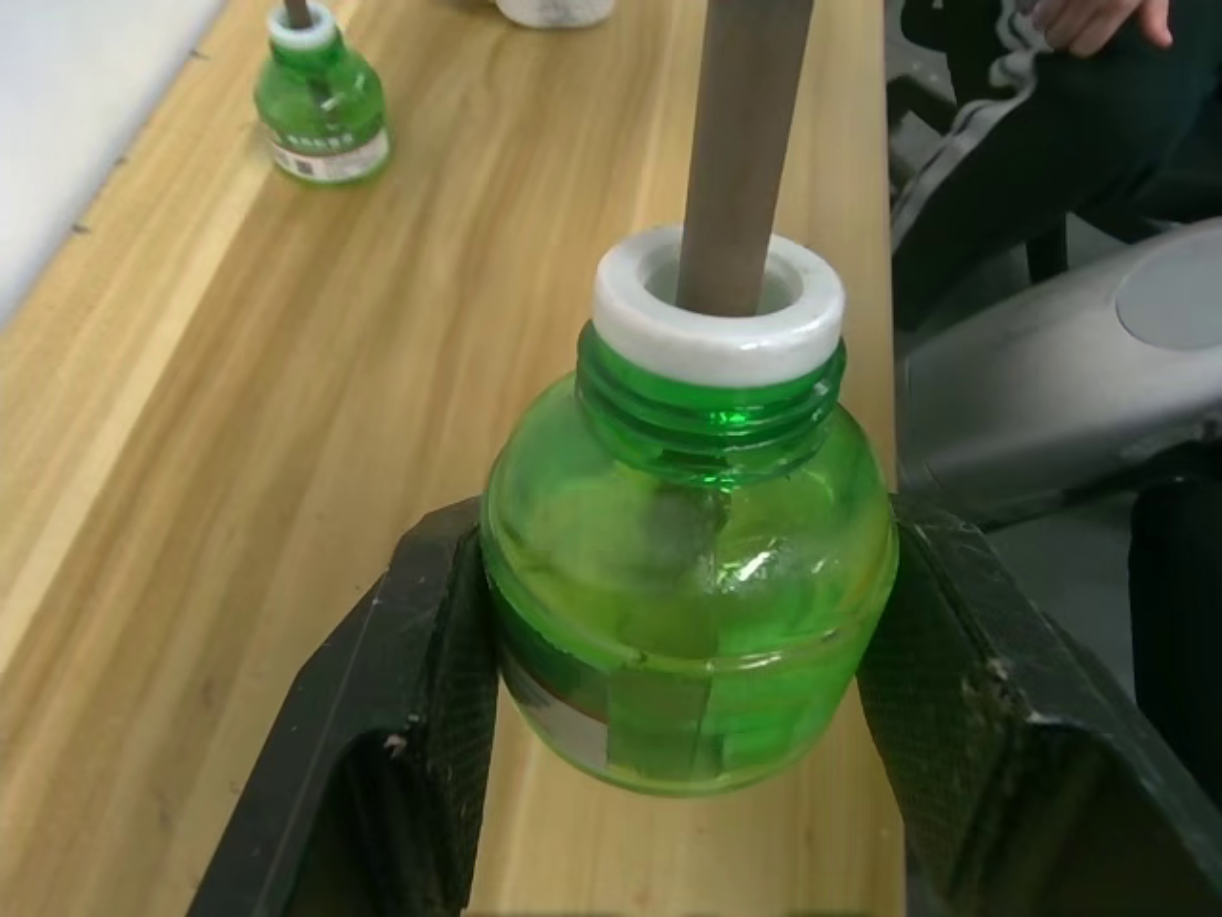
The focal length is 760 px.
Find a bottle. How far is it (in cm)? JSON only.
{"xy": [690, 526], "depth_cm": 6.7}
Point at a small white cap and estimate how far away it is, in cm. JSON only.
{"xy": [778, 344], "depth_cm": 6.1}
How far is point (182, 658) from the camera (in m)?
0.194
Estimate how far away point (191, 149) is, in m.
0.283
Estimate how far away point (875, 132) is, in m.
0.327
